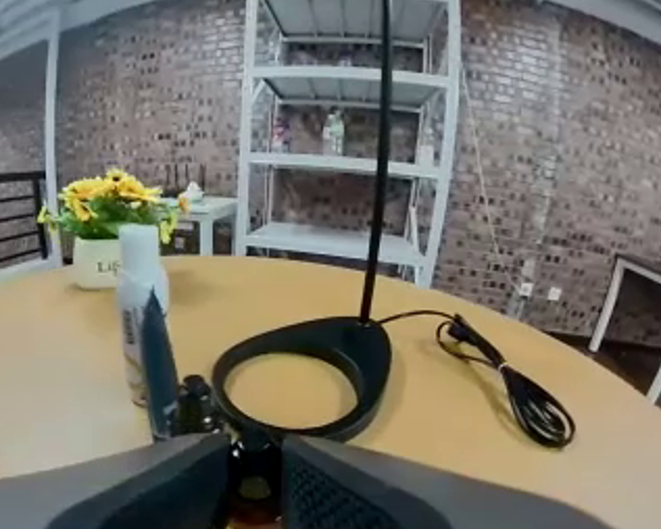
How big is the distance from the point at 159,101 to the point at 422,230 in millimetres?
2234

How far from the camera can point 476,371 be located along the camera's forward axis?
0.34 m

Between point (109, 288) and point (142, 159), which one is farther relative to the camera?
point (142, 159)

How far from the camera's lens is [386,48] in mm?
274

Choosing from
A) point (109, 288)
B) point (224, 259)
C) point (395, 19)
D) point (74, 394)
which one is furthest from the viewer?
point (395, 19)

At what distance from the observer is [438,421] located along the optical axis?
0.25 meters

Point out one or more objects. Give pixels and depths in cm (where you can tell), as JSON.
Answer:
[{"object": "dark cap", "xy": [255, 471]}, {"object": "slim dark blue bottle", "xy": [157, 367], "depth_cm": 15.4}, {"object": "white plastic bottle", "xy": [140, 292]}]

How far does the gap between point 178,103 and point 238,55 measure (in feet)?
1.96

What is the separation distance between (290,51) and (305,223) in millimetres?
1226

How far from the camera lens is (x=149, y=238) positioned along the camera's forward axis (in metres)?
0.19

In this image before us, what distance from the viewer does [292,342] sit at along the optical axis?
0.33m

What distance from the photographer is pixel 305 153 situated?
82.99 inches

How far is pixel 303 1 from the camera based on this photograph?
136.2 cm

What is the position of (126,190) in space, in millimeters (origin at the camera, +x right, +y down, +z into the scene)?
(-300, -116, 399)

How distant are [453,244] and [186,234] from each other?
203.9 cm

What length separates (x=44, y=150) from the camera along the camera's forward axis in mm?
2280

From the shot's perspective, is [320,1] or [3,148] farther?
[3,148]

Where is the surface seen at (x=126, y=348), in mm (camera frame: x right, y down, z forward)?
(-147, 63, 193)
